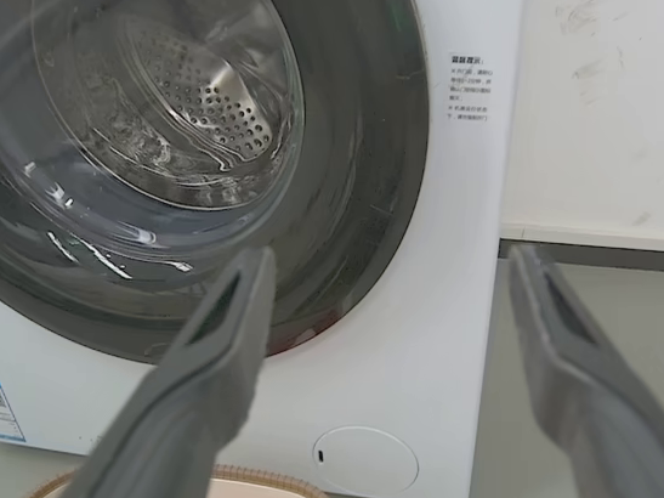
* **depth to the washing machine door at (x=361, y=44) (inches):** 15.4
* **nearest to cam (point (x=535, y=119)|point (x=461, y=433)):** point (x=461, y=433)
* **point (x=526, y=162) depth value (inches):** 41.0
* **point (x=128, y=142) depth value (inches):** 22.8
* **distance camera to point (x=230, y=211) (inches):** 22.8
